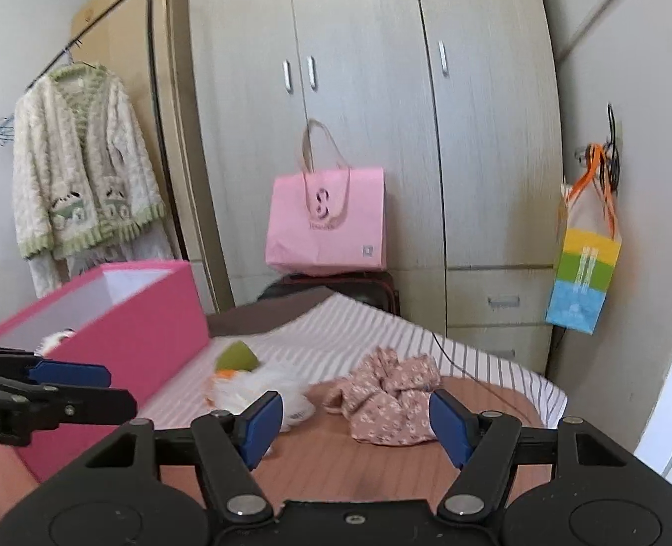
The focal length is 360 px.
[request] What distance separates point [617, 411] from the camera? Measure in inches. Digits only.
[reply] 18.6
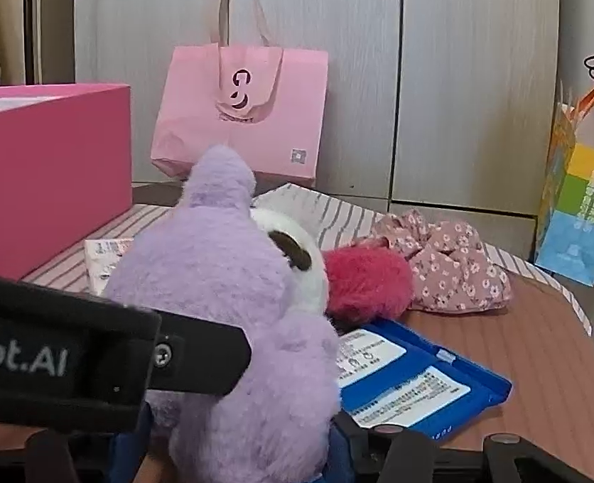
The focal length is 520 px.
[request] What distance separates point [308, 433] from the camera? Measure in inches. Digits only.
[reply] 5.0
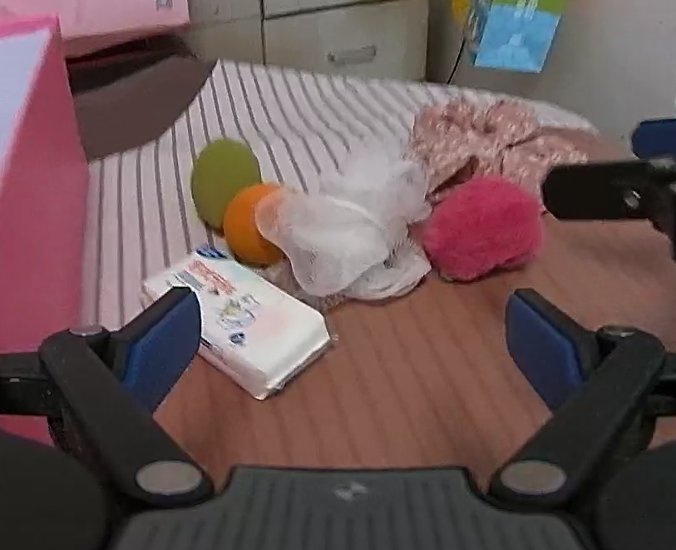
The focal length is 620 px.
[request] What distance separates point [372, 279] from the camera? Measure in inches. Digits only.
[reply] 11.3
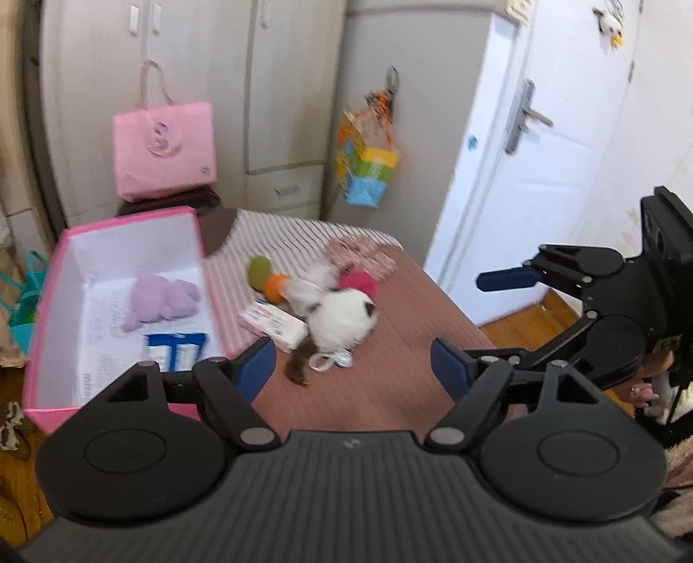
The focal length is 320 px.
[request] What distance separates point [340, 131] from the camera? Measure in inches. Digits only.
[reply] 40.3
